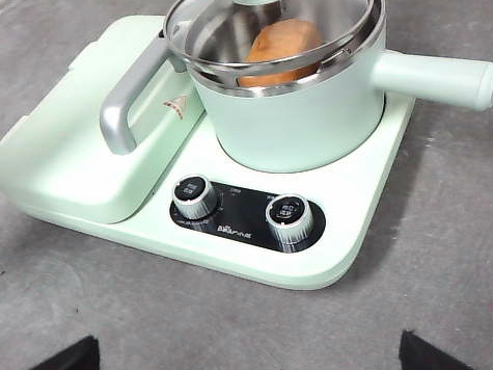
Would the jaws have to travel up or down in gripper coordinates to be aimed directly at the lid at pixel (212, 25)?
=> up
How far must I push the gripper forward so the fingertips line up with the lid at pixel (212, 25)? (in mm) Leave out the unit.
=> 315
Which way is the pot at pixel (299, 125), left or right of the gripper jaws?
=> right
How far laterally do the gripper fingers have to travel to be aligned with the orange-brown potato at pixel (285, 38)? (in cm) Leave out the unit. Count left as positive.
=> -2.7
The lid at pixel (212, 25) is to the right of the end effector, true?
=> no
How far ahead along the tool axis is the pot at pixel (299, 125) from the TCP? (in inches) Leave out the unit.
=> 9.8
